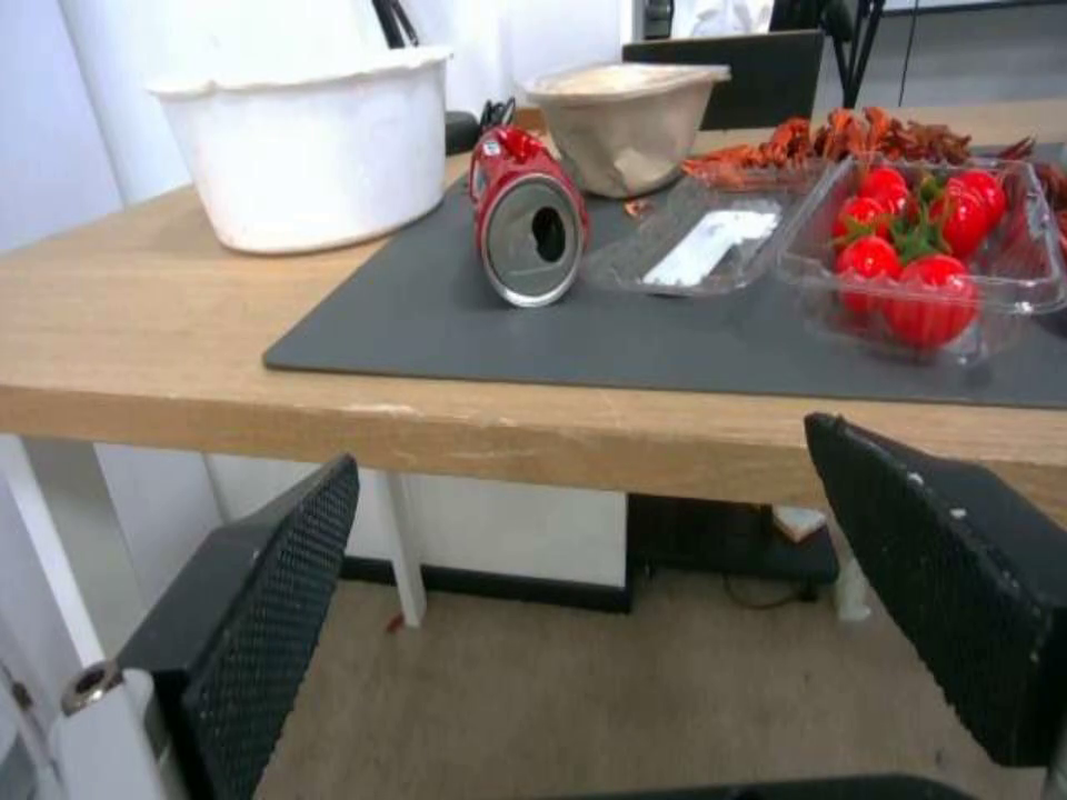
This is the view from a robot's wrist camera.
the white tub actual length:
7 inches
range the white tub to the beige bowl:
9 inches
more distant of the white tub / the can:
the white tub
